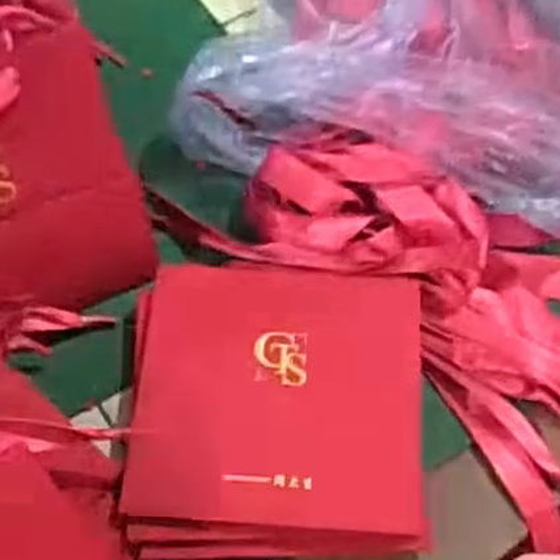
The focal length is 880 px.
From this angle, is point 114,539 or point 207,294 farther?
point 207,294

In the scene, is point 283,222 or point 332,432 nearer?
point 332,432

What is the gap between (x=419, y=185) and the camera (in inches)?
19.10

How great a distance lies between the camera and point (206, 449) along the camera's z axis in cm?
41.7

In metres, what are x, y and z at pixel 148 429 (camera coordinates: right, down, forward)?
(-0.063, 0.073, 0.418)

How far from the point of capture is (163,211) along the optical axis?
1.660 ft

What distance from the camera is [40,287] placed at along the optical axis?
45.2 cm

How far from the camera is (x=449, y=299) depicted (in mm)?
465

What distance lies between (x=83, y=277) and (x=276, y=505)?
0.158m

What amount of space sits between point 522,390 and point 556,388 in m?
0.017

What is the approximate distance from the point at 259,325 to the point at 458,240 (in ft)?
0.373

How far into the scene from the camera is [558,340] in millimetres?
481

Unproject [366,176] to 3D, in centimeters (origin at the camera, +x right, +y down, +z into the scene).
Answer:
(4.8, -5.5, 49.5)

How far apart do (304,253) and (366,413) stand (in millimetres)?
100

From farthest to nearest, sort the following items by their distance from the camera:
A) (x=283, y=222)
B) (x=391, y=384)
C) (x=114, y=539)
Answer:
1. (x=283, y=222)
2. (x=391, y=384)
3. (x=114, y=539)

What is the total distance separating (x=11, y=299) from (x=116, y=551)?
0.141 m

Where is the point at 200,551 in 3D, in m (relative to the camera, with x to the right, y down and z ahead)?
(-0.037, 0.127, 0.397)

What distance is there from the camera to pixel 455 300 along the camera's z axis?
0.465m

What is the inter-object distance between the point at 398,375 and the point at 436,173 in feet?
0.396

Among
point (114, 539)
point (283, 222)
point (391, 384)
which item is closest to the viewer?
point (114, 539)

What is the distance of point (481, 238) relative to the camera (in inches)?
18.29

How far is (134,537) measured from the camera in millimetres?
392
